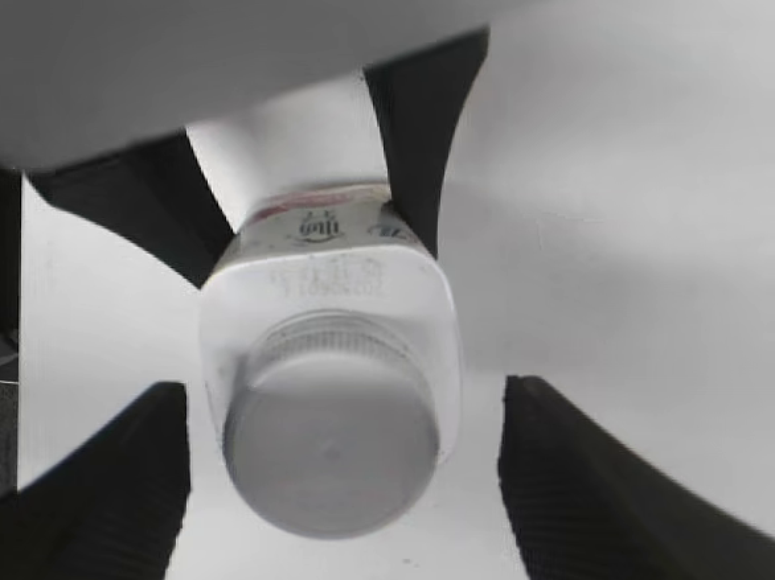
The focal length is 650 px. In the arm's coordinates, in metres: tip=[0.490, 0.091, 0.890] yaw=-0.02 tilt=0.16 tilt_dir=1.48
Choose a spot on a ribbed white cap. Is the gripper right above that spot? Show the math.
Ribbed white cap: at (328, 456)
Spot straight below the gripper: (348, 429)
Offset right in the image ≈ -0.003 m
Offset up in the image ≈ -0.002 m
Image right, in the arm's axes = (cos(yaw), sin(yaw)) = (cos(-0.02), sin(-0.02)) = (1.000, -0.020)
Image up, in the arm's axes = (-sin(yaw), cos(yaw)) = (0.020, 1.000)
Move = offset right × image right + offset up × image up = -0.003 × (1.000, -0.020) + (-0.002) × (0.020, 1.000) = (-0.003, -0.002) m
New position = tip + move = (0.490, 0.091) + (-0.003, -0.002) = (0.487, 0.089) m
Length of the move = √((-0.003)² + (-0.002)²) = 0.004 m
Lined up (within 0.02 m)? 0.004 < 0.02, so yes
